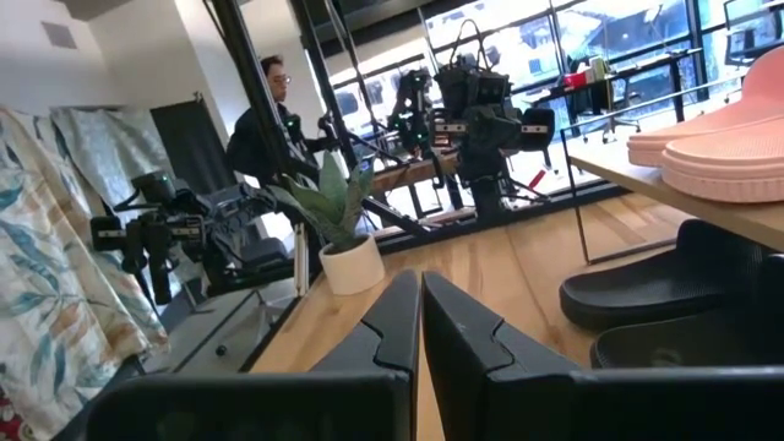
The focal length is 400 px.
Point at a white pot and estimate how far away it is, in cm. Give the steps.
Position in the image: (355, 271)
Opposite edges: (326, 274), (380, 258)
Apparent size = sqrt((380 - 326)^2 + (274 - 258)^2) = 56 px
Real size: about 9.2 cm
Distance = focal length * real size / apparent size = 400 * 9.2 / 56 = 65.7 cm
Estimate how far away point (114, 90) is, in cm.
339.3
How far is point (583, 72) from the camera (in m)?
3.852
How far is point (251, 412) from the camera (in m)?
0.035
